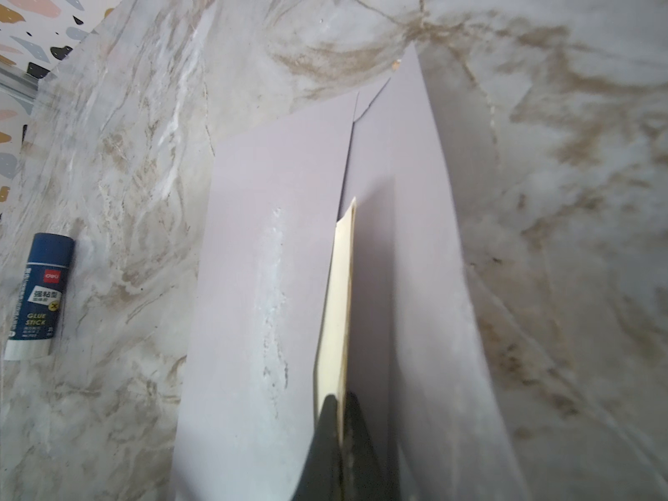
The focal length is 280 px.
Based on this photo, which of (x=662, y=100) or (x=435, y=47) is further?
(x=435, y=47)

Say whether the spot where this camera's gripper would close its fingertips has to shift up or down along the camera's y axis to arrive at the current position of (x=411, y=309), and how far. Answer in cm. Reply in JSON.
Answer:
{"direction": "up", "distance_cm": 3.1}

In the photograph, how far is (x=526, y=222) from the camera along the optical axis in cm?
8.1

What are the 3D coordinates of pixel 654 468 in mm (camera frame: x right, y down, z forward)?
(70, 45, 61)

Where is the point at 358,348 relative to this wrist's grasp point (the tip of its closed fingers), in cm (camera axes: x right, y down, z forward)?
(0.8, -1.7, 0.7)

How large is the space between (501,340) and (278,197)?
106mm

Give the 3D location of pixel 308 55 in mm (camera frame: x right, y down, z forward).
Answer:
(-13, -95, 145)

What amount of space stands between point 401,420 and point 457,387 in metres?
0.021

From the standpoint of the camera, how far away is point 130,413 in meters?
0.169

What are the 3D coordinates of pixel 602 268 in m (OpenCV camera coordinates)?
(0.069, 0.004, 0.071)

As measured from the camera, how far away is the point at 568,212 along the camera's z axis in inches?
3.02

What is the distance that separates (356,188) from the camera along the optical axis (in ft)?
0.375

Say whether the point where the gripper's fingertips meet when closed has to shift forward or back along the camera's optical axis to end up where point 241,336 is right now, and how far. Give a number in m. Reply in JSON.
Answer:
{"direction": "forward", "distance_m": 0.038}

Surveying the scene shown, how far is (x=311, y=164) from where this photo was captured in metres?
0.130

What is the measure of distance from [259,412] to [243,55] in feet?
0.619

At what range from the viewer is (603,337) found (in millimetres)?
69

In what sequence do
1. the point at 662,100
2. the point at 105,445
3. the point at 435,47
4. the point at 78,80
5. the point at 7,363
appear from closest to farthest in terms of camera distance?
the point at 662,100
the point at 435,47
the point at 105,445
the point at 7,363
the point at 78,80

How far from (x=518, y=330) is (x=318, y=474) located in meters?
0.063

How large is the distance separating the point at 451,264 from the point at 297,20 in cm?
15.1

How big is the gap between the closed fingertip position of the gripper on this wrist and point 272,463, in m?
0.041

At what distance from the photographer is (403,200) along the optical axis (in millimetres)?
103

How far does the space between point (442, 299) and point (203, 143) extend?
0.170 metres

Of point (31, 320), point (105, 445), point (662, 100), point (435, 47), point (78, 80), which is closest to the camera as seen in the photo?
point (662, 100)

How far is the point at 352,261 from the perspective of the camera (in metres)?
0.106

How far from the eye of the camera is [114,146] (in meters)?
0.259

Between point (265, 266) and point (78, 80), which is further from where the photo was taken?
point (78, 80)

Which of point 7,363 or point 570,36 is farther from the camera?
point 7,363
